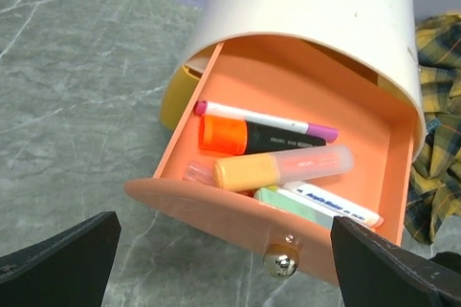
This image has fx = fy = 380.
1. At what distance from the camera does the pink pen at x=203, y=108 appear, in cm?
27.0 centimeters.
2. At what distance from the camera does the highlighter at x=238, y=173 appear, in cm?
24.7 centimeters.
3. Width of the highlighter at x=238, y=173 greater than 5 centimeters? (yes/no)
No.
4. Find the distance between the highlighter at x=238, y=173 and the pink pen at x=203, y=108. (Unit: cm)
5.9 centimeters.
